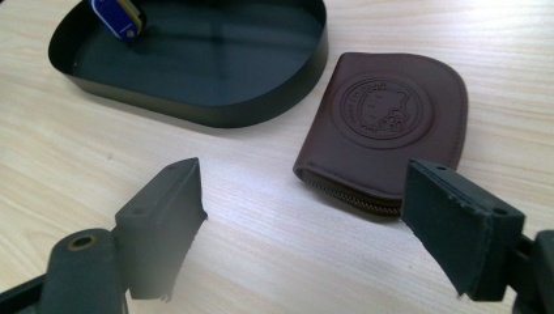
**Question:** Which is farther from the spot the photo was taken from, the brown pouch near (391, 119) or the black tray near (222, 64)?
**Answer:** The black tray.

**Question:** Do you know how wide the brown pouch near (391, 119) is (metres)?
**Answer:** 0.084 metres.

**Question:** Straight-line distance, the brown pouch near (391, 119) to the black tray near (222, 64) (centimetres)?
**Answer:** 16.1 centimetres.

